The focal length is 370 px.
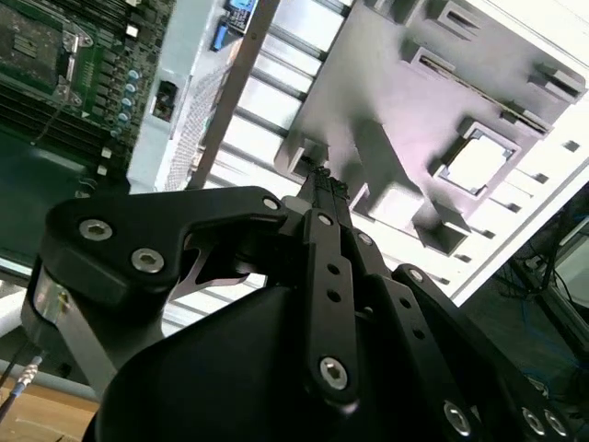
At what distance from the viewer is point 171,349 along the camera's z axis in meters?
0.06

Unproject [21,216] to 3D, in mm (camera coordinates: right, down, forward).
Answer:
(-209, -2, 279)

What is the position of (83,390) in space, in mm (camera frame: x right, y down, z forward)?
(-504, 413, 869)

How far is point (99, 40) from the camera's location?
304 mm

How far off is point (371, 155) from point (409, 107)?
0.07 metres

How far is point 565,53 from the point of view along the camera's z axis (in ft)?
1.02

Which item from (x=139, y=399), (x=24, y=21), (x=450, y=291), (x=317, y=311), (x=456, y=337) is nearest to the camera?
(x=139, y=399)

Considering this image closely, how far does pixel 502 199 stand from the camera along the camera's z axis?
1.287 feet

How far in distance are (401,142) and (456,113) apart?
5.4cm

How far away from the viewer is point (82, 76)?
319 millimetres

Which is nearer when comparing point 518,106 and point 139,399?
point 139,399

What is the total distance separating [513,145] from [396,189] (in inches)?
7.42

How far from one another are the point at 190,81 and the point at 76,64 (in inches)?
8.12

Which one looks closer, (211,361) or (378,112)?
(211,361)

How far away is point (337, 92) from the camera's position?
33.5 cm

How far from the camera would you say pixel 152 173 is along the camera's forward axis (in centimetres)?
20.1

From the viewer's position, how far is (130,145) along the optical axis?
35.3 cm
